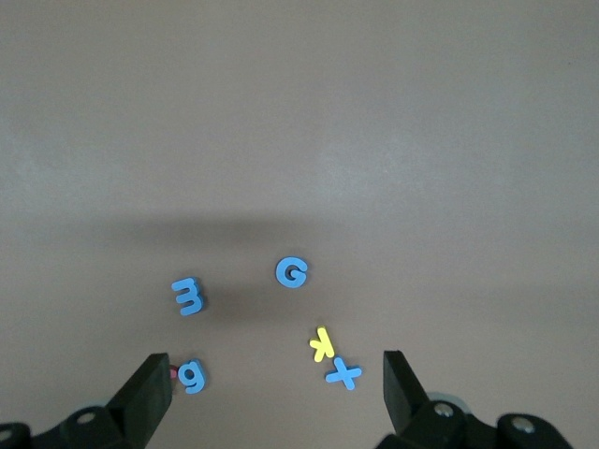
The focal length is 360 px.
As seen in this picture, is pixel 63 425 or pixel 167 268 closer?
pixel 63 425

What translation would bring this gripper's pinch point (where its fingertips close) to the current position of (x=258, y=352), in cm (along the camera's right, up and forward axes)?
(-3.4, -7.4, 21.8)

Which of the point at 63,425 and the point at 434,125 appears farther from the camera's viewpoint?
the point at 434,125

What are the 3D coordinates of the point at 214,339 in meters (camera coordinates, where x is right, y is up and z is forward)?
(-0.092, -0.120, 0.382)

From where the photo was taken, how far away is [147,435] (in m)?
0.124

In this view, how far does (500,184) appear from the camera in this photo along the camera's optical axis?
36.8 centimetres

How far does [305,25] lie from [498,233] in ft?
0.947

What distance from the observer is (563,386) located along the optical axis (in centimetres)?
38.1

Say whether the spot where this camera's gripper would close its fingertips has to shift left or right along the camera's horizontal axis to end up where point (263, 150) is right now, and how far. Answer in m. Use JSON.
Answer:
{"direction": "left", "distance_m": 0.028}

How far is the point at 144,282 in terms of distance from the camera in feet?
1.243

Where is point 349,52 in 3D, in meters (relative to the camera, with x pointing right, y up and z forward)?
(0.048, 0.174, 0.362)

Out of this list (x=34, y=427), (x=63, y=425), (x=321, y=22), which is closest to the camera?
(x=63, y=425)

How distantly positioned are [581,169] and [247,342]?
388 mm

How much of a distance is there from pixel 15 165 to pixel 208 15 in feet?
0.829

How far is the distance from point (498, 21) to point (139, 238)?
426 millimetres

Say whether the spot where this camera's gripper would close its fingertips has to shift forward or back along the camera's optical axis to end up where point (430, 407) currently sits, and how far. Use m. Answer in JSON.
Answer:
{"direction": "back", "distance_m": 0.058}

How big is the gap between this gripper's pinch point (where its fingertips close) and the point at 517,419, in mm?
96

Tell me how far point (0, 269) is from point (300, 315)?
0.322m

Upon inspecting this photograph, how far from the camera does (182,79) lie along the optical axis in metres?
0.366

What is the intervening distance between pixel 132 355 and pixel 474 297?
0.367m

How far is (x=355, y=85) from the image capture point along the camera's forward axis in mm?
364

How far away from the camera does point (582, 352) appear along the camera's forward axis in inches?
14.89

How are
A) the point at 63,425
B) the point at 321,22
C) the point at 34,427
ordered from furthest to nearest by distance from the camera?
the point at 34,427, the point at 321,22, the point at 63,425

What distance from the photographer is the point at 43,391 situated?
1.272 feet

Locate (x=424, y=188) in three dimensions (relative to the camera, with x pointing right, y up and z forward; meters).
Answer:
(0.125, 0.038, 0.369)

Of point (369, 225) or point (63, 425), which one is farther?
point (369, 225)

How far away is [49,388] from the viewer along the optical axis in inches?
15.25
